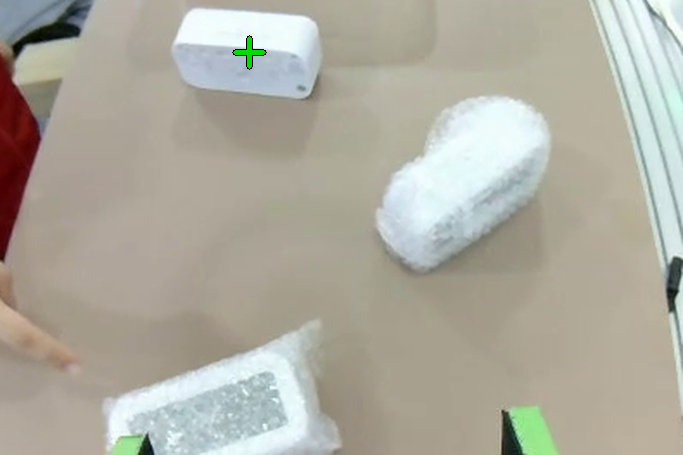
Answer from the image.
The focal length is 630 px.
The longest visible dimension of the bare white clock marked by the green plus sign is 0.139 metres.
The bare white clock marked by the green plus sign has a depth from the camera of 0.553 metres.
